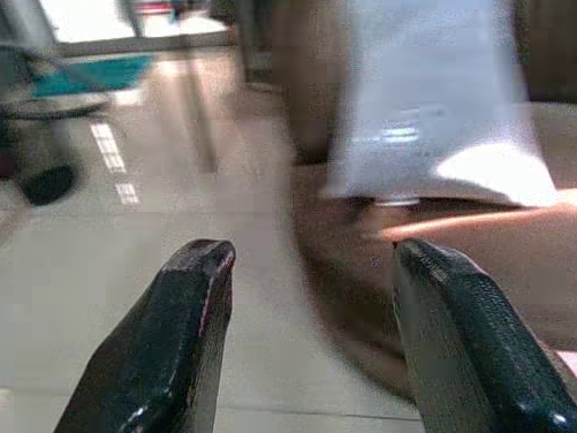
Depth of the spot at [324, 423] from the viewer (metres)? Reply in plain English. The spot at [324, 423] sits about 0.847 meters away.
Depth to the spot at [414, 113], please. Answer in metres. Reply in plain English. That's 0.609 meters.
So how far away from us is the spot at [476, 374] in this picture (metres)? Reply in plain English. Roughly 0.063 meters from the viewpoint.
what's the gap in depth from the spot at [198, 319] to the spot at [347, 194]
Answer in metres. Reply in plain English. by 0.577 meters
the depth at the spot at [374, 143] (metres)? Reply in plain English. About 0.620 meters.
Is the camera more than 1.7 meters away from the spot at [348, 203]? no
